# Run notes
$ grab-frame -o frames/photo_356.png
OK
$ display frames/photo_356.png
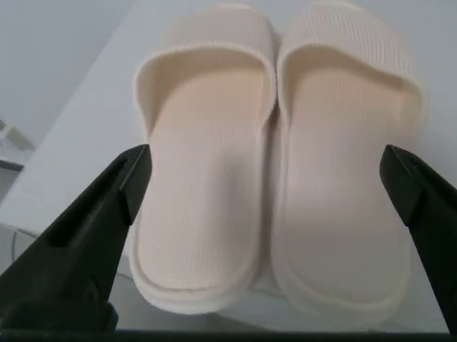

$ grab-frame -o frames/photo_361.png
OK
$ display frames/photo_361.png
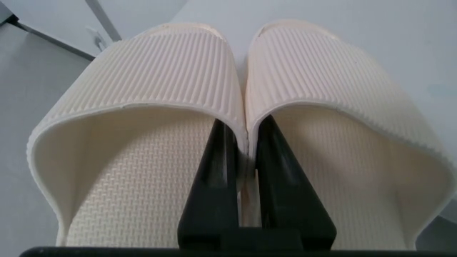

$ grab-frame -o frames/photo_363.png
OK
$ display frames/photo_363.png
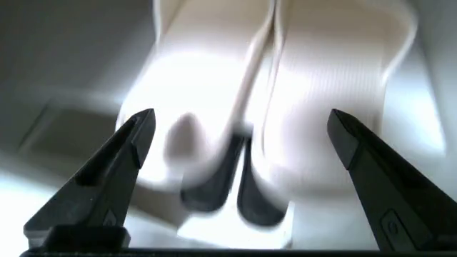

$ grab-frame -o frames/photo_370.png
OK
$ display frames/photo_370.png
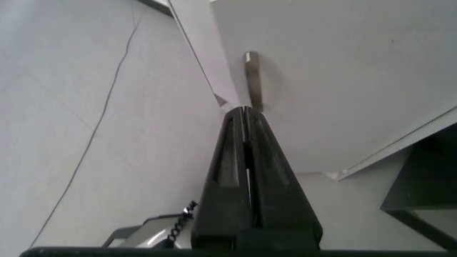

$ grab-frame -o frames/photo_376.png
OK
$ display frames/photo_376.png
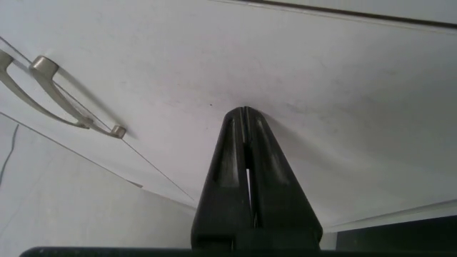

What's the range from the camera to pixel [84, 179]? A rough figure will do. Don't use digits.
One hundred four centimetres

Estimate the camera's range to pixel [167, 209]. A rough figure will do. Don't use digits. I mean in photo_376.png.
Ninety-one centimetres

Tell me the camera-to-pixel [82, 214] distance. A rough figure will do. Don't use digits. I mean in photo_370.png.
One hundred twelve centimetres

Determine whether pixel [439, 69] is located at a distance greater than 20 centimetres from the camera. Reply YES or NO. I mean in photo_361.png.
YES

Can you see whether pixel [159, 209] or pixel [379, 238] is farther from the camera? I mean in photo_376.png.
Pixel [159, 209]

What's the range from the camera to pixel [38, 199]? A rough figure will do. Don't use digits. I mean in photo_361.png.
One hundred eighteen centimetres

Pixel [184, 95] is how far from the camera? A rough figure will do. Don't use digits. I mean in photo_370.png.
One hundred twenty-one centimetres

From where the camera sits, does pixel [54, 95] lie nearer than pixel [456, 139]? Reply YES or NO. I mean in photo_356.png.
NO

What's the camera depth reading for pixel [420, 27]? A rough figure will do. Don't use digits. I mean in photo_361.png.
Thirty-three centimetres

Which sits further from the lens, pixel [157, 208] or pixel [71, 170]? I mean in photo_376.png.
Pixel [71, 170]

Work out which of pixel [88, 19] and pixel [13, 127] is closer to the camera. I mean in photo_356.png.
Pixel [88, 19]

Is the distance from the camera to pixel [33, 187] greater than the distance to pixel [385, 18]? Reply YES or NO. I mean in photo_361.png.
YES

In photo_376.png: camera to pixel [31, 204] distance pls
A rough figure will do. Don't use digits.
One hundred one centimetres

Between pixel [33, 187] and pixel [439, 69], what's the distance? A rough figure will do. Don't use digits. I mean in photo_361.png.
One hundred sixty-three centimetres

